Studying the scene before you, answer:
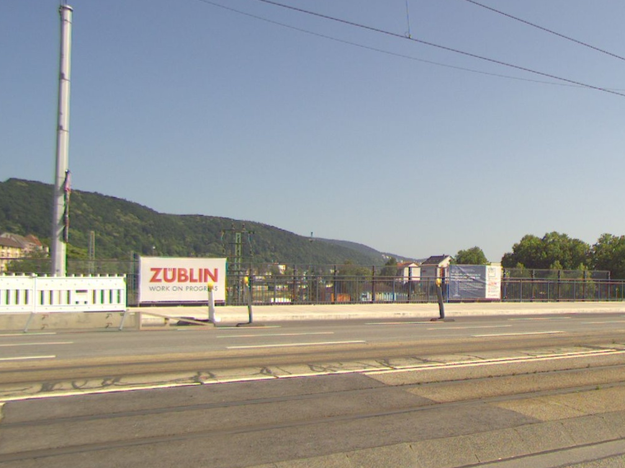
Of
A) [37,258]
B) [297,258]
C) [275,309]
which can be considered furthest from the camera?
[297,258]

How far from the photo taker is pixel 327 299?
1143 inches

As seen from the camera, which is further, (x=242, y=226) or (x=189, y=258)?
(x=242, y=226)

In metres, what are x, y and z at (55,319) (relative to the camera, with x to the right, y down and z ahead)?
(-6.64, 2.21, 17.55)

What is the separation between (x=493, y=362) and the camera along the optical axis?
790 centimetres

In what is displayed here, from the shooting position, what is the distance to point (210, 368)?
8051 millimetres

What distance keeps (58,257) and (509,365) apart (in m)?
17.0

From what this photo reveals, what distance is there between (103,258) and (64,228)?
4.76 m

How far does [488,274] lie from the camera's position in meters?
32.0

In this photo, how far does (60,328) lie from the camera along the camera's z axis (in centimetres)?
1719

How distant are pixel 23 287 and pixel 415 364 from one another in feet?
43.1

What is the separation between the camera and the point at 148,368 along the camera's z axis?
812 centimetres

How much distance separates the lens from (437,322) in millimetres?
17494

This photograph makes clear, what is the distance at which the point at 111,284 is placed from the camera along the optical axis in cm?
1811

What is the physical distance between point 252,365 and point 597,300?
2718 centimetres

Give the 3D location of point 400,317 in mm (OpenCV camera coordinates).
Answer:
(3024, 2748, 20776)

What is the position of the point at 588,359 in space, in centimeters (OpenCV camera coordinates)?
(389, 171, 806)

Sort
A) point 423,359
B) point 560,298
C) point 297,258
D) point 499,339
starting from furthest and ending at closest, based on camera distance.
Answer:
point 560,298 → point 297,258 → point 499,339 → point 423,359

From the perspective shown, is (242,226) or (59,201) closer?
(59,201)

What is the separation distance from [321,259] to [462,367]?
21764 millimetres

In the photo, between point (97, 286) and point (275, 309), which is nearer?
point (97, 286)

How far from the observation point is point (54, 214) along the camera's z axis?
2102 centimetres

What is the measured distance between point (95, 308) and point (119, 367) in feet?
33.6
